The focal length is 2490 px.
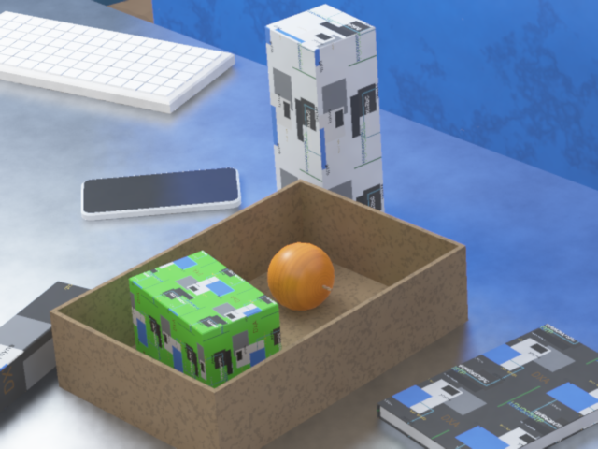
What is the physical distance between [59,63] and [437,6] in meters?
0.411

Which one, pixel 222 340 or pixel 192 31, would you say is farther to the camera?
pixel 192 31

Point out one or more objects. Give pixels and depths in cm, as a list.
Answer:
- box (326, 104): 224.2 cm

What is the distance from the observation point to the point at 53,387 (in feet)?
6.951

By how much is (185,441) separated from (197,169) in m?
0.500

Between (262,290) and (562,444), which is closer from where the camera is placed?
(562,444)

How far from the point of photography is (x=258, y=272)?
7.401 ft

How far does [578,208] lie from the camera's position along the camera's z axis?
2340 mm

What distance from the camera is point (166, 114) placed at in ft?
8.431

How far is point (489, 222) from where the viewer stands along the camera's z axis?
232.7 cm

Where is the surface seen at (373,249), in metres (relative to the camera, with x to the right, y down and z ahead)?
(0.066, 0.022, 2.222)

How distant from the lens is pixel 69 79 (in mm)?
2627

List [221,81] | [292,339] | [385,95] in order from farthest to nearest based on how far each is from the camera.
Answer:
[385,95], [221,81], [292,339]

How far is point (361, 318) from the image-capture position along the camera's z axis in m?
2.063

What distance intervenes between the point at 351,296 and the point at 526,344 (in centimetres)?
18.6

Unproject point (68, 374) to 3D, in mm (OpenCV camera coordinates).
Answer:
(-194, 127, 2101)

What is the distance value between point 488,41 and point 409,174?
287 millimetres

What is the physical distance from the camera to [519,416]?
6.596 feet
